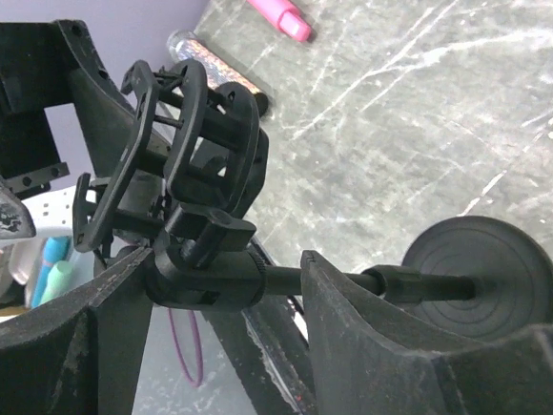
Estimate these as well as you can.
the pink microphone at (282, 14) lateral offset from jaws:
right: 4.8 centimeters
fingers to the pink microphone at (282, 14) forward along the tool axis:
38.4 centimeters
